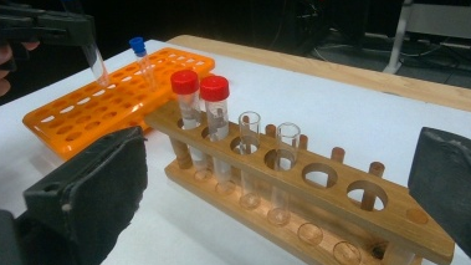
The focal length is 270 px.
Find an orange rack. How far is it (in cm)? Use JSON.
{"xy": [98, 110], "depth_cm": 34.2}
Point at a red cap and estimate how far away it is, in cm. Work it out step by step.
Position in the image: (214, 83)
Edge pixels: (200, 88), (228, 88)
Size in pixels = 228 − 200 = 28 px
Physical size ≈ 1.9 cm
Distance = focal length × physical size / size in pixels = 270 × 1.9 / 28 = 18.3 cm
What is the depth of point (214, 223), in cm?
25.0
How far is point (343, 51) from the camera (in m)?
1.92
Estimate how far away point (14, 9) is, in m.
0.25
